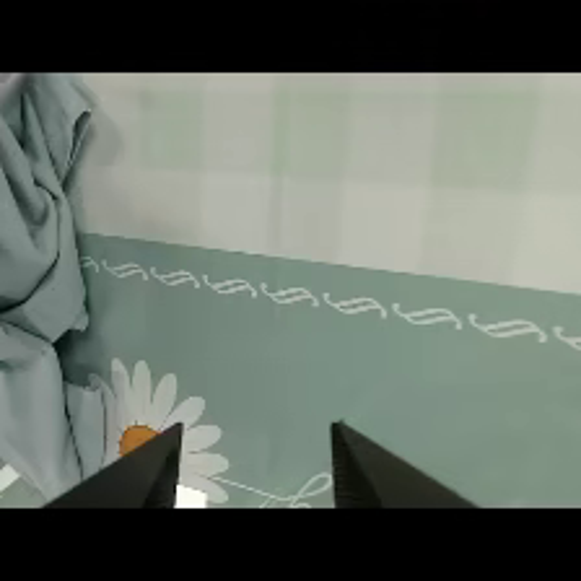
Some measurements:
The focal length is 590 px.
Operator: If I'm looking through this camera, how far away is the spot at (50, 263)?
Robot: 368mm
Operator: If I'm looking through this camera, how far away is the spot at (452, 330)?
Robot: 275mm
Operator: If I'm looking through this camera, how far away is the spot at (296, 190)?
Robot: 296mm
